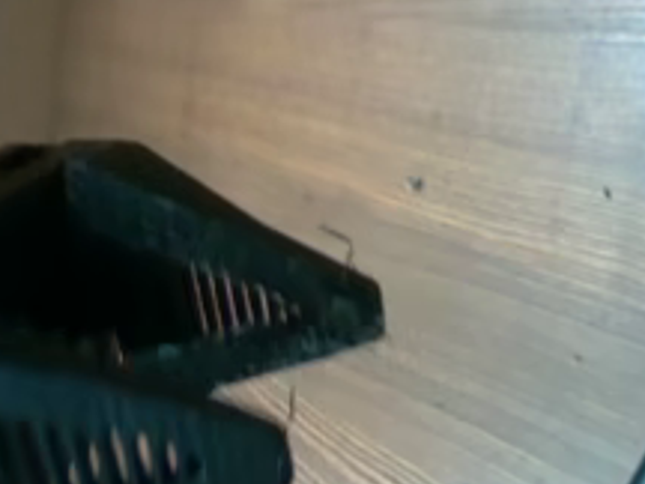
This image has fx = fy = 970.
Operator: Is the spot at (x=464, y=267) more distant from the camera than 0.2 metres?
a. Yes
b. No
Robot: a
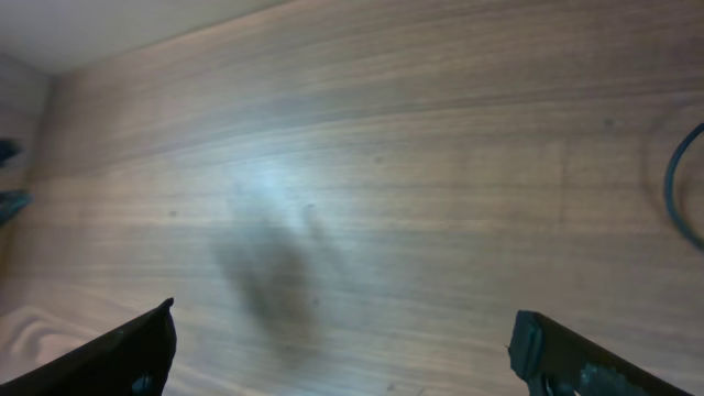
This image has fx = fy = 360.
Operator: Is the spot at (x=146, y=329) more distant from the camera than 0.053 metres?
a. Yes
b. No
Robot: a
